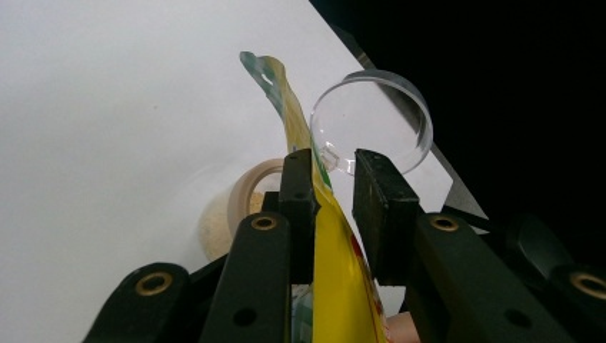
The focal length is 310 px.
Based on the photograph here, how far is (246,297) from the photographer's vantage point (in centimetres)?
5.4

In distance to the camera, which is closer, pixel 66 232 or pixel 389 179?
pixel 389 179

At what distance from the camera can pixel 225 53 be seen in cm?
33.9

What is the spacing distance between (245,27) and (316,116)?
21.9 centimetres

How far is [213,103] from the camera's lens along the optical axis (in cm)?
31.3

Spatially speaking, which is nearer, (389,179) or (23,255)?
(389,179)

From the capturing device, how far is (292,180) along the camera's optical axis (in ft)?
0.300

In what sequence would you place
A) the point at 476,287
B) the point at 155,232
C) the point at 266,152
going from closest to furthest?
1. the point at 476,287
2. the point at 155,232
3. the point at 266,152

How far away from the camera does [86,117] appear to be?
0.249 metres

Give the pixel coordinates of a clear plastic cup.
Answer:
[372,120]

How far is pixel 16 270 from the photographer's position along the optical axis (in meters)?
0.201

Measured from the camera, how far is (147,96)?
0.918 feet

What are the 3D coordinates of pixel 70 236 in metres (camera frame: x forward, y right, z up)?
(0.221, -0.167, -0.047)

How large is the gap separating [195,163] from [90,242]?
3.98 inches

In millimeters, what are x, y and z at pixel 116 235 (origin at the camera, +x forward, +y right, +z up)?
(236, -143, -49)

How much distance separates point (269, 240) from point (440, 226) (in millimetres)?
41

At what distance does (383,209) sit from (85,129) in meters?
0.259

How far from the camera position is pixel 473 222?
133.3 centimetres
